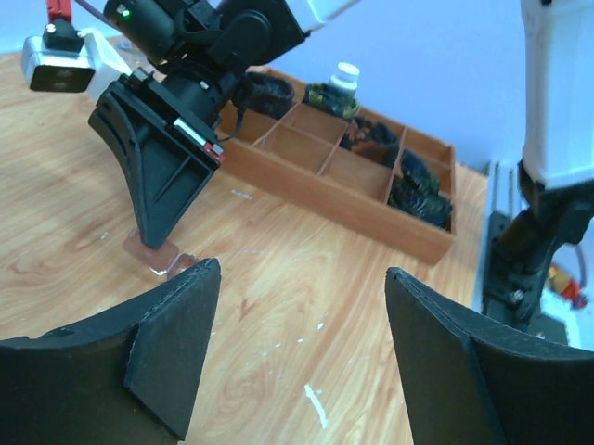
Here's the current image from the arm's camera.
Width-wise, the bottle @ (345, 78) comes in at 4.3 cm.
